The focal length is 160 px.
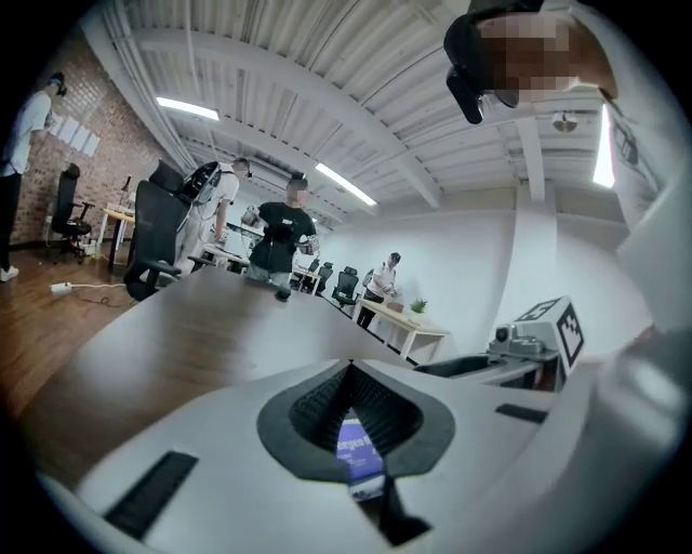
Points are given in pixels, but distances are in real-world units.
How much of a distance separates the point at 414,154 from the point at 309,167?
2019 mm

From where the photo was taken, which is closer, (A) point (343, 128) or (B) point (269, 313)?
(B) point (269, 313)

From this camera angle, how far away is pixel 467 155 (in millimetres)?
1586

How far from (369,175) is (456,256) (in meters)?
2.20

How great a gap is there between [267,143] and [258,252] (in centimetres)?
274.5

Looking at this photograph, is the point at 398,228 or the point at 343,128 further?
the point at 398,228

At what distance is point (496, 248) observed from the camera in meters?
1.74

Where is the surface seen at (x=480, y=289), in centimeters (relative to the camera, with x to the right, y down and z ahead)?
(173.9, 16.4, 182.1)

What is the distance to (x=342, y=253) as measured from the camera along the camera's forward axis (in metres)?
4.67

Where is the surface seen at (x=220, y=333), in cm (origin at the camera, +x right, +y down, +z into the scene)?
(-28.3, 12.4, 29.2)

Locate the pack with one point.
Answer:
(359, 448)

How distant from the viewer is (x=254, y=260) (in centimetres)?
117.9

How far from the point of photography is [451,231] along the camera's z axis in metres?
2.33

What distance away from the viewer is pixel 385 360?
49.6 cm

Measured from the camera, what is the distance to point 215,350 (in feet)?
0.79

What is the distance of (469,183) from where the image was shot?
79.73 inches

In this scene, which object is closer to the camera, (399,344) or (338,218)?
(399,344)

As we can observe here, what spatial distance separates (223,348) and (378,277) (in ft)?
8.10
